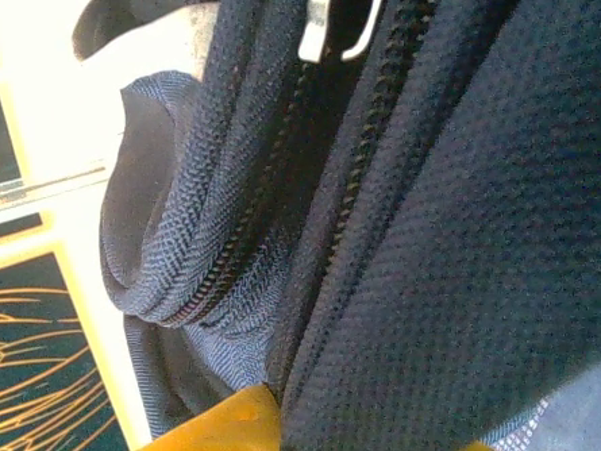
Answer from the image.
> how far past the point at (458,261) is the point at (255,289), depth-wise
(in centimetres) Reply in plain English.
The point at (255,289) is 3.4 cm farther back.
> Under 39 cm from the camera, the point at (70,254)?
No.
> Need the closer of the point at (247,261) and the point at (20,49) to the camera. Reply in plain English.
It looks like the point at (247,261) is nearer.
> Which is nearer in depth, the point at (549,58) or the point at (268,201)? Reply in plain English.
Should be the point at (549,58).
